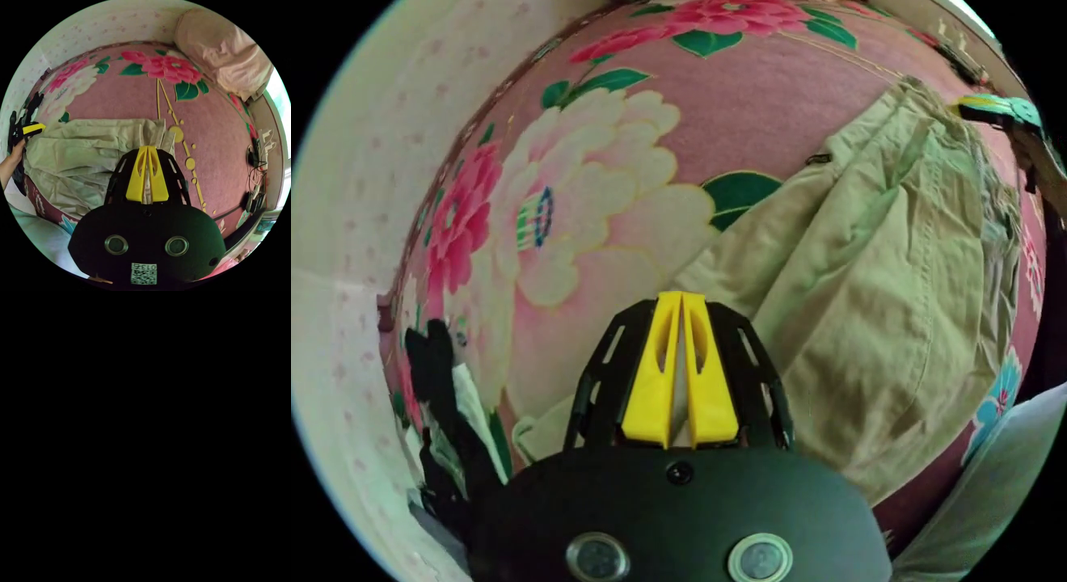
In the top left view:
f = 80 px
Which one is more distant from the lens: the spot at x=90, y=162 or the pink blanket located at x=133, y=100?

The pink blanket located at x=133, y=100

i need the depth for the spot at x=77, y=117

10.0 inches

In this photo, does the spot at x=158, y=123 lie less than 5 inches from the point the shot was taken from? True or false?

False

What depth does the camera see the spot at x=217, y=168 at?

9.0 inches

Could you work out the distance between the spot at x=129, y=135 and the spot at x=158, y=123?

3.3 inches

